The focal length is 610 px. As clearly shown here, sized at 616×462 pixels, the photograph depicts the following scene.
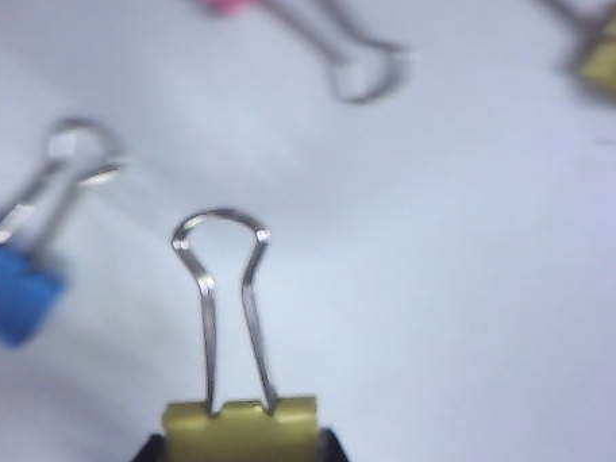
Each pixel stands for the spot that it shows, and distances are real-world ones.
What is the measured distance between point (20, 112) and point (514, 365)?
11.8 cm

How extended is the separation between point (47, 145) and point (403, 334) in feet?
0.280

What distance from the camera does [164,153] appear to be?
0.125m

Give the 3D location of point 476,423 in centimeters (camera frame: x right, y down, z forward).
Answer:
(3.9, 4.4, 14.4)

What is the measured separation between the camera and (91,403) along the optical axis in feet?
0.466

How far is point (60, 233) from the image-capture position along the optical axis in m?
0.130

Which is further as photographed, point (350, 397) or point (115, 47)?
point (350, 397)

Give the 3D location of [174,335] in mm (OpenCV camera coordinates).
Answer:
(-30, 23, 137)

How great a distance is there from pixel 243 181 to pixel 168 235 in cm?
2.0

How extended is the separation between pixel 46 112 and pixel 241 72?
4.0cm

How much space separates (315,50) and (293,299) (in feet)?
0.174

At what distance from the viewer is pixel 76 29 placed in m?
0.118

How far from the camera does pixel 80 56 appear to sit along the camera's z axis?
0.119 m

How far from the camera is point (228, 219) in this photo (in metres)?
0.129

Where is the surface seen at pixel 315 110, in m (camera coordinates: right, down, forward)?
(0.001, -0.024, 0.123)

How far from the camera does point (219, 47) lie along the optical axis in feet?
0.390

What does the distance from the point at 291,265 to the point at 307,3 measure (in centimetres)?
5.4

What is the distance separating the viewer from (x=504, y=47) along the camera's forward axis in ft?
0.391

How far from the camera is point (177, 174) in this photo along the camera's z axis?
12.6 centimetres

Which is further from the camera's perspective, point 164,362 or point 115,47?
point 164,362
